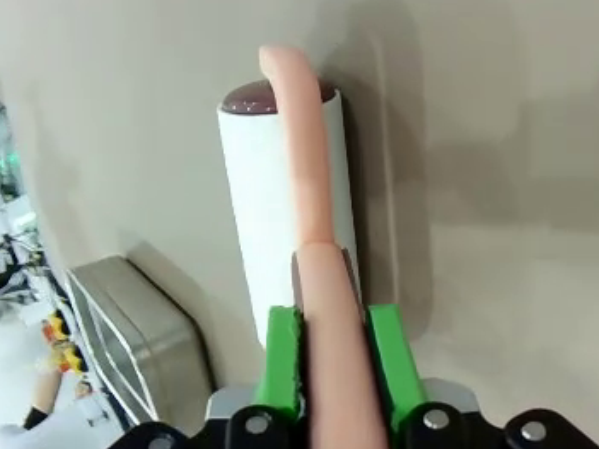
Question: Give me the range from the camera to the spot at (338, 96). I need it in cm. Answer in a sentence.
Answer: Looking through the camera, the spot at (338, 96) is about 21.9 centimetres away.

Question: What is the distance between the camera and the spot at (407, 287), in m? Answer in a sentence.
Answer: From the viewpoint of this photo, the spot at (407, 287) is 0.235 metres away.

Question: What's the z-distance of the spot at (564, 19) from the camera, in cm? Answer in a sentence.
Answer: The distance from the camera to the spot at (564, 19) is 14.2 centimetres.

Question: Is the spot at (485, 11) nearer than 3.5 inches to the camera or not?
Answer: No.

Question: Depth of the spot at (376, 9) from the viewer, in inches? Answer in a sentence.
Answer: The camera sees the spot at (376, 9) at a depth of 7.7 inches.

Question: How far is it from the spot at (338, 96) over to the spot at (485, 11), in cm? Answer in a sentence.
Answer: As the crow flies, the spot at (338, 96) to the spot at (485, 11) is 7.0 centimetres.

